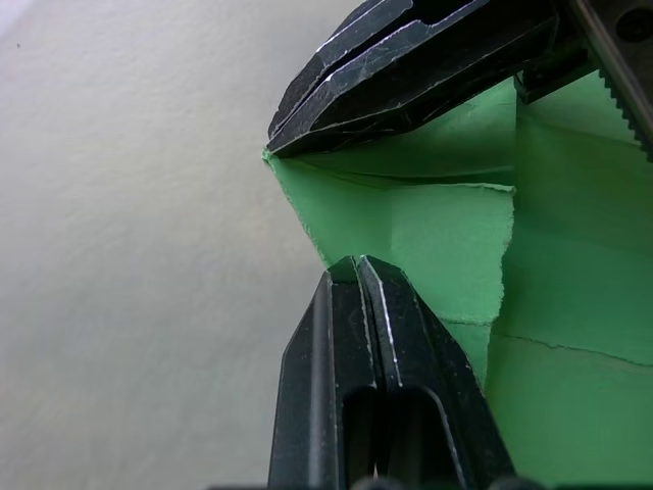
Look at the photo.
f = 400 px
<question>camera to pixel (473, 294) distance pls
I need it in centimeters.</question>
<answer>About 9.3 cm.</answer>
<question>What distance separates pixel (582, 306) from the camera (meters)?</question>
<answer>I'd estimate 0.092 m.</answer>
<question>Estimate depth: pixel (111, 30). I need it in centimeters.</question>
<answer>It's 14.6 cm away.</answer>
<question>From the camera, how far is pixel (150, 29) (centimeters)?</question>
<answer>14.6 cm from the camera.</answer>
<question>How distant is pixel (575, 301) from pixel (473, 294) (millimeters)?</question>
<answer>That's roughly 24 mm.</answer>
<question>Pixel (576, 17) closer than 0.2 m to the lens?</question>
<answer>Yes.</answer>
